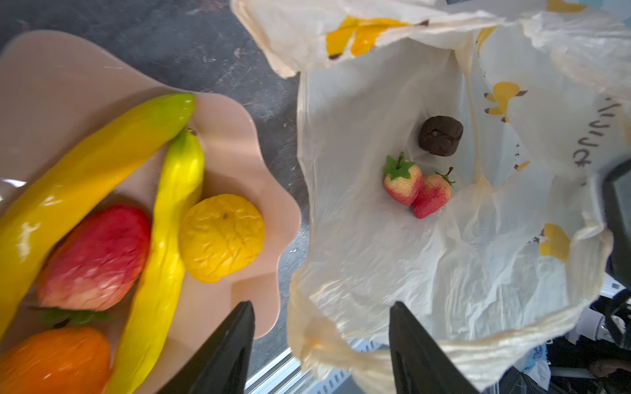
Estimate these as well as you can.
**Of the two upright gridlines in a rule-of-thirds overlay, which one, left or right, is closer to the dark brown fruit near (x=440, y=134)?**
right

**If the yellow-orange fruit near (x=221, y=237) is tapped gently on its right side as the camera sees it, so it shifts a bit, are the dark brown fruit near (x=440, y=134) and the yellow-orange fruit near (x=221, y=237) closer together or further apart afterwards?**
further apart

**If the gripper swept sideways toward the yellow-orange fruit near (x=221, y=237), which of its sides, left or right, would the gripper reach last, as seen from the camera?**
left

**When rendering a z-buffer whose values increase with distance from the camera, which has the larger value, the dark brown fruit near (x=440, y=134) or the big red strawberry near (x=95, y=256)?**
the dark brown fruit

**Which side of the photo, top or bottom, should a crop start from so that the dark brown fruit near (x=440, y=134) disappears before the big red strawberry near (x=95, y=256)?**
top

**With scissors working up from the picture's bottom, which of the yellow-orange fruit near (x=221, y=237) or the dark brown fruit near (x=440, y=134) do they reach first?**
the yellow-orange fruit

